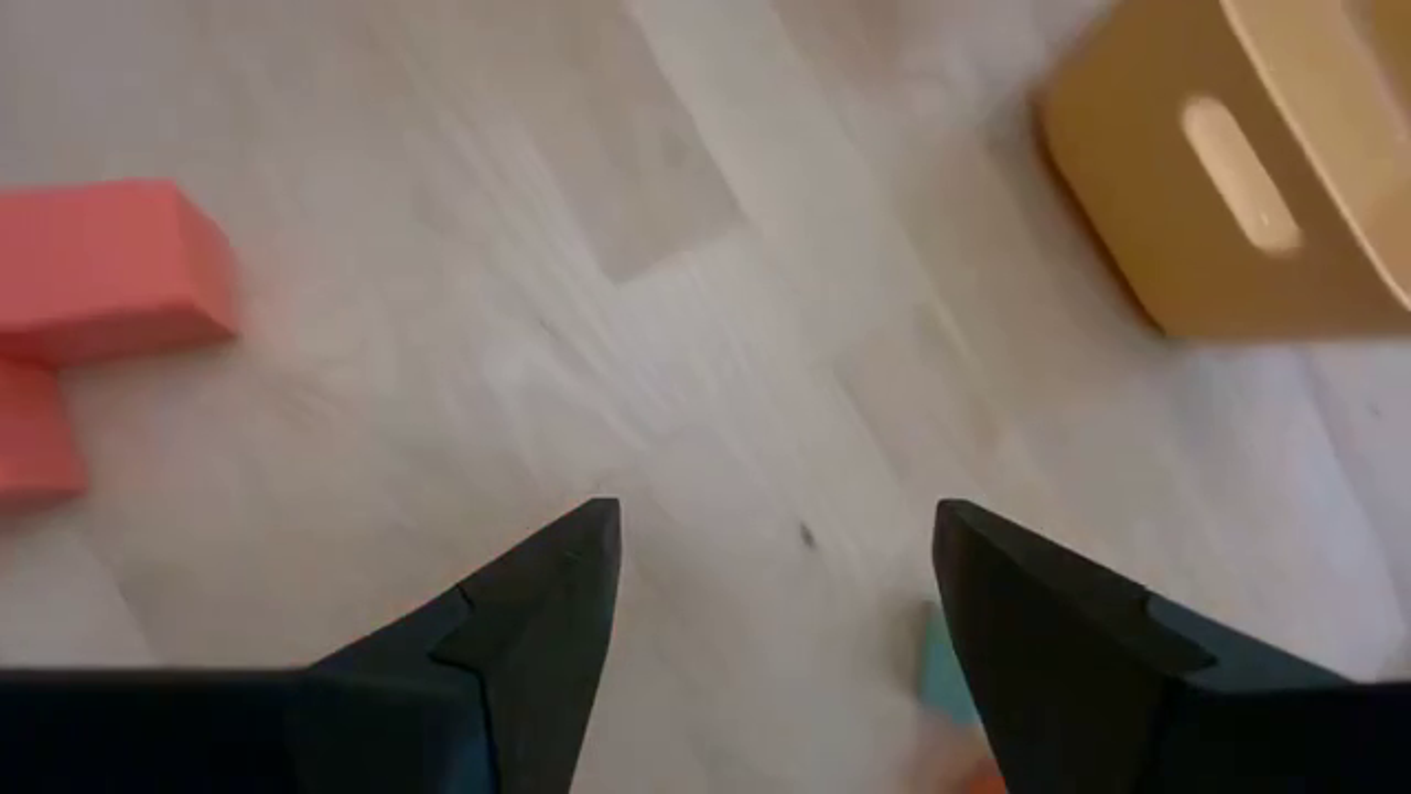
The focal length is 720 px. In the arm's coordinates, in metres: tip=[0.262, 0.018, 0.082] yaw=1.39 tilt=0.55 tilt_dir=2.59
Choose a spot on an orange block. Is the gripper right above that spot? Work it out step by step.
Orange block: at (115, 254)
Where the gripper would land: (674, 516)
Gap right in the picture: about -0.125 m
Gap up in the picture: about 0.053 m
Picture right, in the arm's axes = (cos(yaw), sin(yaw)) = (cos(1.39), sin(1.39)) = (0.180, 0.984)
Picture up, in the arm's axes = (-sin(yaw), cos(yaw)) = (-0.984, 0.180)
Move = gap right * picture right + gap up * picture up = -0.125 * (0.180, 0.984) + 0.053 * (-0.984, 0.180) = (-0.075, -0.113) m
Goal = tip + move = (0.262, 0.018) + (-0.075, -0.113) = (0.187, -0.095) m
Distance to move = sqrt((-0.075)^2 + (-0.113)^2) = 0.136 m
Lined up (within 0.02 m)? 0.136 >= 0.02, so no
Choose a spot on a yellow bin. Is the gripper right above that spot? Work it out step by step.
Yellow bin: at (1222, 102)
Where the gripper would land: (674, 516)
Gap right in the picture: about 0.135 m
Gap up in the picture: about 0.108 m
Picture right, in the arm's axes = (cos(yaw), sin(yaw)) = (cos(1.39), sin(1.39)) = (0.180, 0.984)
Picture up, in the arm's axes = (-sin(yaw), cos(yaw)) = (-0.984, 0.180)
Move = gap right * picture right + gap up * picture up = 0.135 * (0.180, 0.984) + 0.108 * (-0.984, 0.180) = (-0.082, 0.152) m
Goal = tip + move = (0.262, 0.018) + (-0.082, 0.152) = (0.180, 0.170) m
Distance to move = sqrt((-0.082)^2 + 0.152^2) = 0.173 m
Lined up (within 0.02 m)? 0.173 >= 0.02, so no
